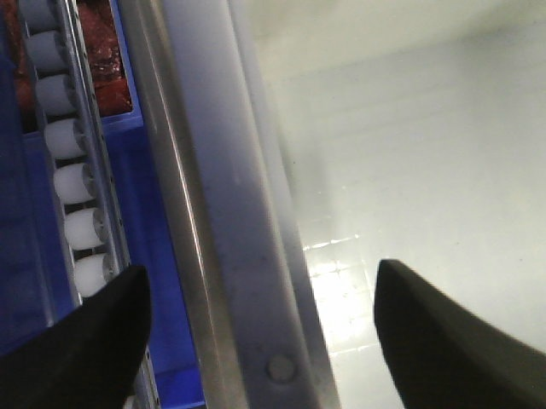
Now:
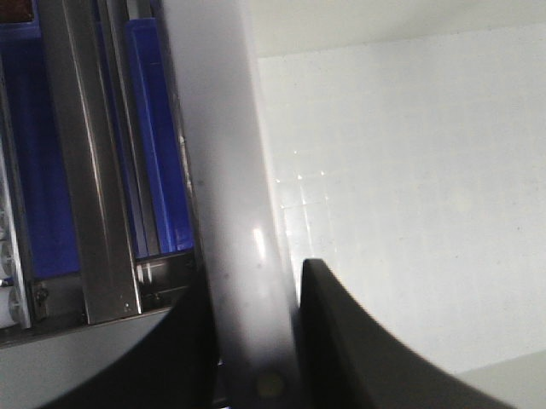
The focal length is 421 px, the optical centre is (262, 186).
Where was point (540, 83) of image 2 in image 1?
out of view
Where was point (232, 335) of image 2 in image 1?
moved
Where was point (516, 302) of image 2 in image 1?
out of view
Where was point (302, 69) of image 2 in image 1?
[351, 80]
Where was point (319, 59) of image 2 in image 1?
[368, 68]
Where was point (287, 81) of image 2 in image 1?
[337, 93]
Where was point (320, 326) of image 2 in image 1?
on the gripper
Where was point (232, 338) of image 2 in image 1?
moved
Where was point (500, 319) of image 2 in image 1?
out of view
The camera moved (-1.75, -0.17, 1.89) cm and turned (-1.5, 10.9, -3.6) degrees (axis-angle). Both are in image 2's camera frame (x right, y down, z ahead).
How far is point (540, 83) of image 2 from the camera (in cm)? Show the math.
In image 1: out of view, so can't triangulate
Depth ≈ 33.4 cm
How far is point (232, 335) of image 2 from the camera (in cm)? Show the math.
In image 1: it moved, so can't triangulate
Depth ≈ 8.7 cm
